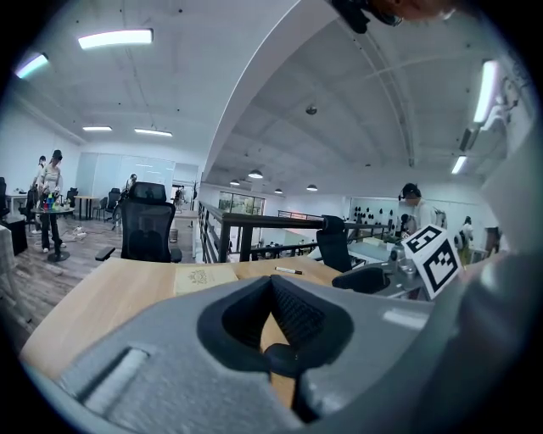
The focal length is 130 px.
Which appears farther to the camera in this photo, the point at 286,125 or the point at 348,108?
the point at 286,125

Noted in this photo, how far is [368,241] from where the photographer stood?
1.681 metres

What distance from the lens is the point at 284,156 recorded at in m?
5.279

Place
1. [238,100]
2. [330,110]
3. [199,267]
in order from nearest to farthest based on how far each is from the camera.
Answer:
[199,267] < [238,100] < [330,110]

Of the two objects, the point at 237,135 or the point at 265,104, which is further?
the point at 237,135

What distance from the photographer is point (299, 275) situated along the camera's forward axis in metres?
0.606

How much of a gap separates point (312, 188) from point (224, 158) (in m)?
4.441

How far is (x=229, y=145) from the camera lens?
14.919 feet

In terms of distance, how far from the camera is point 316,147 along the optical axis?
432.0cm

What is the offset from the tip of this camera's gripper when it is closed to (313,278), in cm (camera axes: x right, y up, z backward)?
(20.7, -27.2, -48.4)

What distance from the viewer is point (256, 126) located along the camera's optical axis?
353.2 centimetres

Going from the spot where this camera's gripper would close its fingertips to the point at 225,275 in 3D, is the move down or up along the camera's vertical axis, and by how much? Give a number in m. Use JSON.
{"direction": "down", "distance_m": 0.180}

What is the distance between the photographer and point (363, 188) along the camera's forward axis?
5.136 metres

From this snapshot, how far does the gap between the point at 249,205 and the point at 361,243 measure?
18.035 feet

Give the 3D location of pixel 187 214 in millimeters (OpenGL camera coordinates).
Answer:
(-1519, 0, -2059)

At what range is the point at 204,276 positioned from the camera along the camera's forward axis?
0.406m

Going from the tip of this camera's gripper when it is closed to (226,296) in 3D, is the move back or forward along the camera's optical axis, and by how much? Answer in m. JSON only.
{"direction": "back", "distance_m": 0.048}

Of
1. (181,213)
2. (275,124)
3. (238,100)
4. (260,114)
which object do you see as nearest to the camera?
(238,100)

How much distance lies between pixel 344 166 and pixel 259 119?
4498mm

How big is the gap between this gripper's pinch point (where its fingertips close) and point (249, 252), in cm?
75.7

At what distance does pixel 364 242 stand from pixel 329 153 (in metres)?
4.249

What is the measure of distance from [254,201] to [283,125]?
393.6 cm

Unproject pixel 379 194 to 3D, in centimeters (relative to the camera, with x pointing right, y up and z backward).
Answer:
(490.4, 92.4, -472.9)

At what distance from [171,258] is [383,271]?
1.128 meters

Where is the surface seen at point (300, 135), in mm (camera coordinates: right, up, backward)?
(978, 2661, -3790)

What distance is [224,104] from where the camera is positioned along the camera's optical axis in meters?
2.511

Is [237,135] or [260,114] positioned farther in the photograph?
[237,135]
